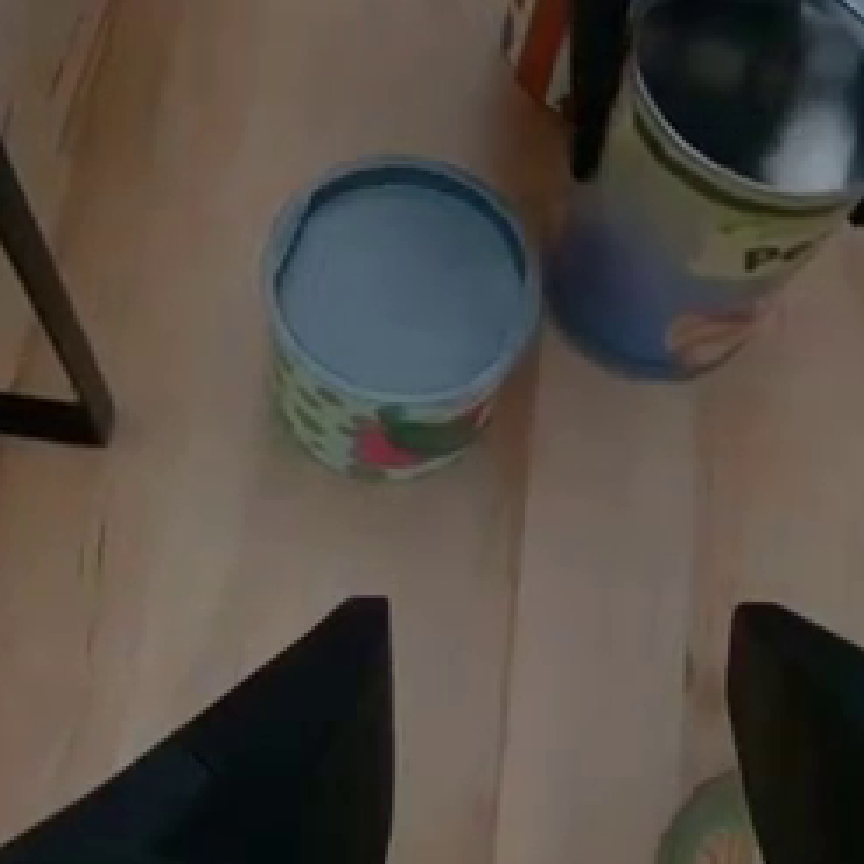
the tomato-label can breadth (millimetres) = 62
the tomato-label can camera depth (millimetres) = 265
